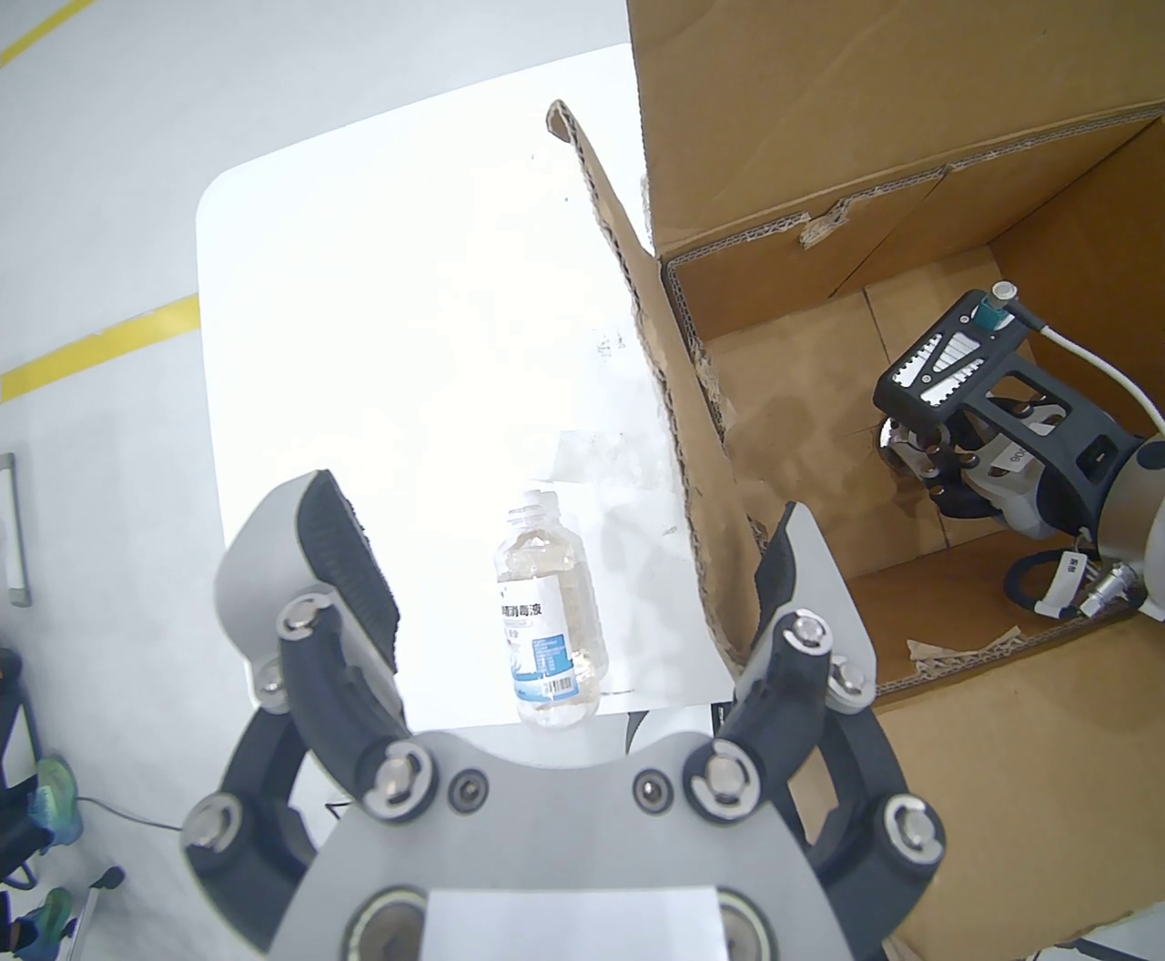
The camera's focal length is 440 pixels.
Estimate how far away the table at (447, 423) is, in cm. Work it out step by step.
Physical size ≈ 58.3 cm
Edge pixels: (397, 111), (496, 722)
Size in the image = √((496 - 397)² + (722 - 111)²) = 619 px
Depth = focal length · physical size / size in the image = 440 · 58.3 / 619 = 41.4 cm
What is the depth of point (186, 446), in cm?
113.4
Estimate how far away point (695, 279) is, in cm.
24.4
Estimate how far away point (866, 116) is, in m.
0.169
